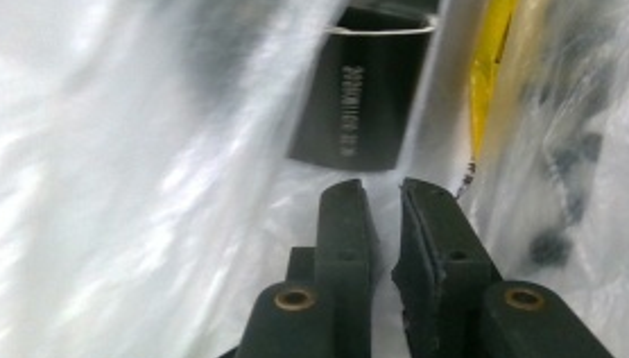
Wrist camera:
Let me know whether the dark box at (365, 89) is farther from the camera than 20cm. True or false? False
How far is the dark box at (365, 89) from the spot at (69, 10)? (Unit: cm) 8.8cm
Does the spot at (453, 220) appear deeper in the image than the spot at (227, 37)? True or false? False
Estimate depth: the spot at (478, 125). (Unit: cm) 12.5cm
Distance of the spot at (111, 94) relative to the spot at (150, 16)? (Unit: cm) 2.7cm
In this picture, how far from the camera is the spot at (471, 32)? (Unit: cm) 13.2cm
